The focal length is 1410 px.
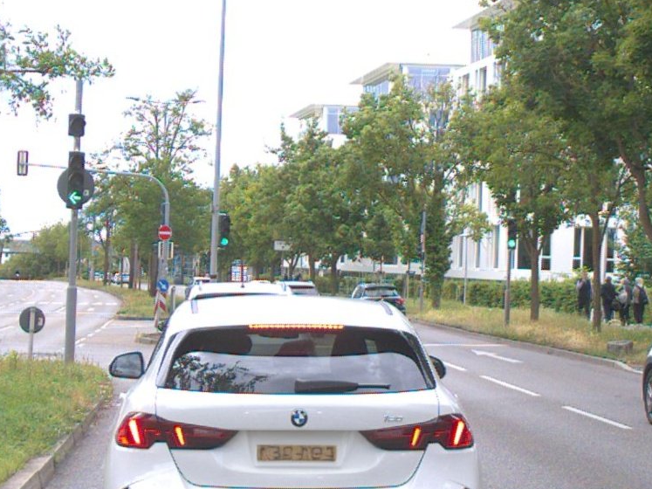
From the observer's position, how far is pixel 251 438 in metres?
6.00

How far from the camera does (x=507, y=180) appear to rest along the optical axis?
131 feet

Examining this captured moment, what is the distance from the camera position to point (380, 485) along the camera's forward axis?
20.3ft

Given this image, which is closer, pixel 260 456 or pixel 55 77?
pixel 260 456

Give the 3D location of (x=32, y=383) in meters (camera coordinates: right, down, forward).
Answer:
(-3.63, 1.64, 17.31)

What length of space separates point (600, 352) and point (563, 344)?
3.84m

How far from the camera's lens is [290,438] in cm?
616

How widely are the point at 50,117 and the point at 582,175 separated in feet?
83.8

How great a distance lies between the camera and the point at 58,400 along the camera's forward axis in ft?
48.2

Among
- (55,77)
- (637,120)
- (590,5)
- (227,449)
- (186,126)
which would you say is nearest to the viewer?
(227,449)

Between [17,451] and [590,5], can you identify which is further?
[590,5]

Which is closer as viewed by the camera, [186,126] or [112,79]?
[112,79]

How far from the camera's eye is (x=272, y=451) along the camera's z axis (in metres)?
6.21

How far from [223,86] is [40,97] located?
79.2 feet

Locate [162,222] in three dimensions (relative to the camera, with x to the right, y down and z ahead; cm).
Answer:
(-677, -87, 5811)

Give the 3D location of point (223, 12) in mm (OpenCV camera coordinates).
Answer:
(-2830, -6024, 38540)

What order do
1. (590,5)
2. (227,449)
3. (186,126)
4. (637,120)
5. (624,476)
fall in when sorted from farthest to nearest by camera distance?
(186,126), (637,120), (590,5), (624,476), (227,449)

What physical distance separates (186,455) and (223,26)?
33.2 metres

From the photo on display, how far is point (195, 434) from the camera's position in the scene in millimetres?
6204

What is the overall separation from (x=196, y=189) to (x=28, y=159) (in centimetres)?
1013

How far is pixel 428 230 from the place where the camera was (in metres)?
65.4

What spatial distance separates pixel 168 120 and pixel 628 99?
2015 inches

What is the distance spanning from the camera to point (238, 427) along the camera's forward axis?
6.12 metres
